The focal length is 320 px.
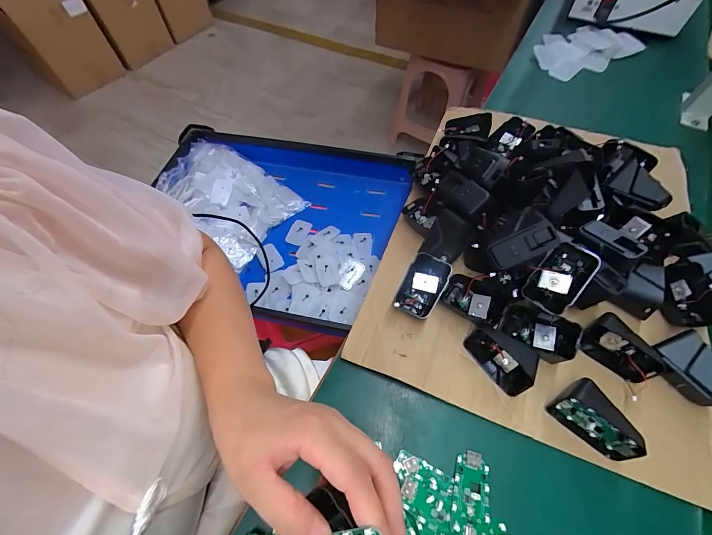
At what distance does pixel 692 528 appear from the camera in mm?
266

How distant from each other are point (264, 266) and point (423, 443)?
517 millimetres

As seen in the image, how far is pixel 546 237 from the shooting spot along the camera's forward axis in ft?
1.014

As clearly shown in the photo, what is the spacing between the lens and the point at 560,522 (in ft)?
0.918

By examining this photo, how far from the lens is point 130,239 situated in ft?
0.675

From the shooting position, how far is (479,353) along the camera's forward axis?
1.130 ft

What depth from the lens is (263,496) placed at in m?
0.176

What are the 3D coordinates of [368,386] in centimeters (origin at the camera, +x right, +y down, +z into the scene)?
(1.3, 12.6, 33.4)

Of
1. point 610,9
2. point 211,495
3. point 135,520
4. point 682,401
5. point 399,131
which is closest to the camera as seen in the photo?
point 135,520

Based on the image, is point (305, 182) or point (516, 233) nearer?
point (516, 233)

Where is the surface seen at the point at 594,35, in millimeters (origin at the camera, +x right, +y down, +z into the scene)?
(524, -509, 695)

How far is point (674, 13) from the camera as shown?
2.065 ft

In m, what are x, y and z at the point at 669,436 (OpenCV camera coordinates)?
(0.297, 0.160, 0.300)

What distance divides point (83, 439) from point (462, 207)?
15.42 inches

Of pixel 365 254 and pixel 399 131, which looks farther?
pixel 399 131

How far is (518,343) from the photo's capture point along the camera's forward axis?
326 millimetres

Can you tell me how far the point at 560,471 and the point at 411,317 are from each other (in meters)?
0.197

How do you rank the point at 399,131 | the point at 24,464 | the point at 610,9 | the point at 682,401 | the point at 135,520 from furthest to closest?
the point at 399,131 → the point at 610,9 → the point at 682,401 → the point at 135,520 → the point at 24,464

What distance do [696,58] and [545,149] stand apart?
2.284 feet

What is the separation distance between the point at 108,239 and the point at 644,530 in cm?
47.2

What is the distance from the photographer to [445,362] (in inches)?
13.26

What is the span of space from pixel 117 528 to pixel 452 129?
57.8 centimetres
